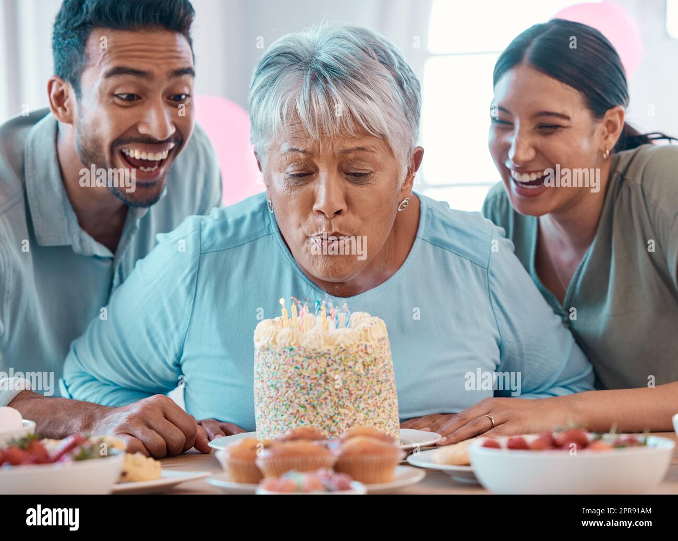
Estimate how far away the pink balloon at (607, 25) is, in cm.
248.0
